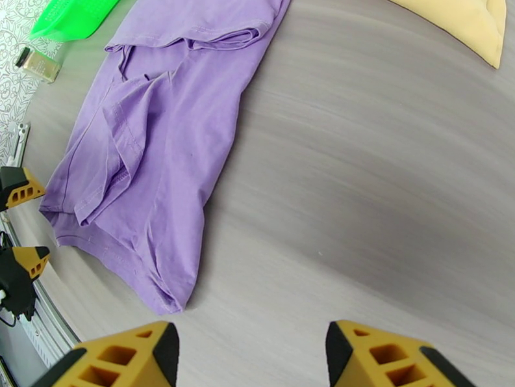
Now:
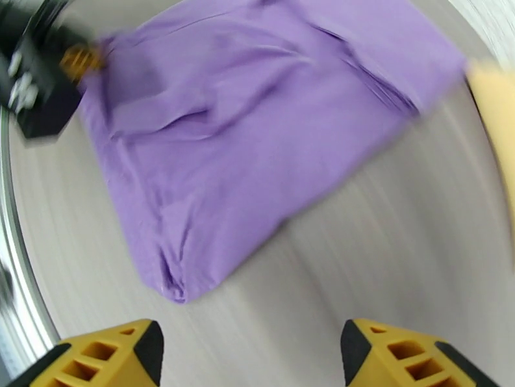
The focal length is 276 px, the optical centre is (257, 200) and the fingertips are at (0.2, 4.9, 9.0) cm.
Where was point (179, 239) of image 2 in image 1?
[152, 261]
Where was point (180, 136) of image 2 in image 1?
[118, 193]
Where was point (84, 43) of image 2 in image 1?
[23, 185]
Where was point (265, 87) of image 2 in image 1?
[146, 118]
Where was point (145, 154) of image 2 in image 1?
[105, 223]
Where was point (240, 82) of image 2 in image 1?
[132, 129]
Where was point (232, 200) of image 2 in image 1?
[169, 208]
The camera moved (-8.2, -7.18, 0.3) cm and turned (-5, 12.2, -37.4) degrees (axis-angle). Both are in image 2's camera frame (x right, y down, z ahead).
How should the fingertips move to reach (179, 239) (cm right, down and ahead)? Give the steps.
In image 1: (152, 261)
Lens distortion: small
With the camera's turn undone = (152, 261) rotated by (5, -12.2, 37.4) degrees = (72, 139)
Disparity in x = 72 − 179 = -107 px
Pixels from centre = 72 − 257 = -185 px
Depth = (focal length × move right − pixels from centre × move ahead) / disparity = (276 × (-8.2) − (-185) × 0.3) / (-107) = (-2263.2 − (-55.5)) / (-107) = -2207.7 / (-107) = 20.6 cm
Right of the camera ≈ -6.0 cm
Down from the camera ≈ 3.0 cm
Offset = (right, down, depth) − fingertips = (-6.0, 3.0, 20.6) − (0.2, 4.9, 9.0) = (-6.2, -1.9, 11.6) cm
Is that point where the fingertips would close? no
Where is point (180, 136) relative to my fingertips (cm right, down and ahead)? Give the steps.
In image 1: (118, 193)
Lens distortion: too large to triangulate
Depth ≈ 21.0 cm
Right of the camera ≈ -6.1 cm
Down from the camera ≈ -5.1 cm
Offset = (right, down, depth) − fingertips = (-6.1, -5.1, 21.0) − (0.2, 4.9, 9.0) = (-6.3, -10.0, 12.0) cm
Is that point where the fingertips would close? no
